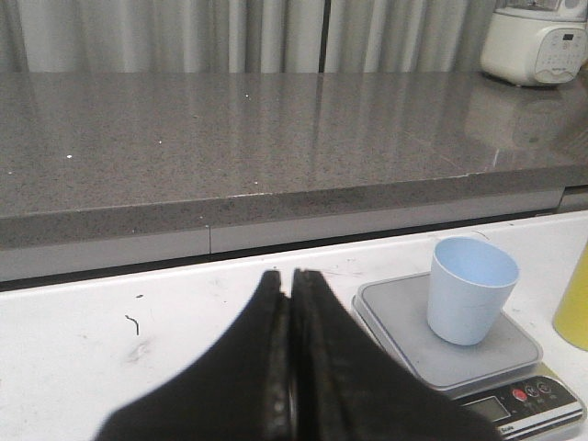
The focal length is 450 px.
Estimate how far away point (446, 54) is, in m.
1.298
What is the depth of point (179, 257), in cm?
58.3
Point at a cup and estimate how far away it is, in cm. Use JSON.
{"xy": [470, 291], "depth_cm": 39.2}
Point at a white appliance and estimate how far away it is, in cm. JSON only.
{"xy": [536, 46], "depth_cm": 110.3}
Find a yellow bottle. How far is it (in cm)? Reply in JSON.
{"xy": [571, 321], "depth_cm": 50.0}
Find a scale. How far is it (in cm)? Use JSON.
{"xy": [497, 377], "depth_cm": 41.2}
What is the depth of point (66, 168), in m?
0.590
